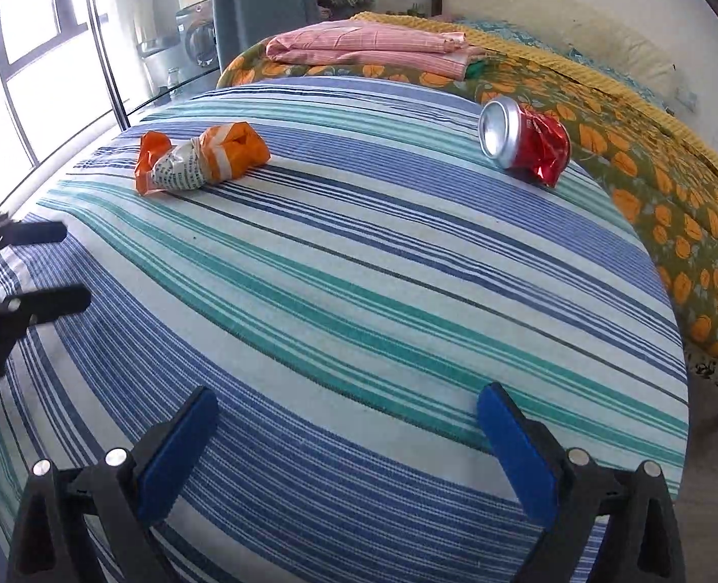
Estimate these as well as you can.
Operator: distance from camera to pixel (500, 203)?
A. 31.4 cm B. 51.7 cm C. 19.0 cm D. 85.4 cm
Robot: C.
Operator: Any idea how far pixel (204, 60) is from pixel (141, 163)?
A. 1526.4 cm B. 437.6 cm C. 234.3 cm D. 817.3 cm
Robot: C.
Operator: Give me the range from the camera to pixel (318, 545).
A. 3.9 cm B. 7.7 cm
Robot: B.
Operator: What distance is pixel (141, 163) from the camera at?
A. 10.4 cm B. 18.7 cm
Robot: B.
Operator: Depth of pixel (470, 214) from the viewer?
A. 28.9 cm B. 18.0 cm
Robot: B.
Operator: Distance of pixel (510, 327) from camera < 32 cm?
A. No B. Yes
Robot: B.
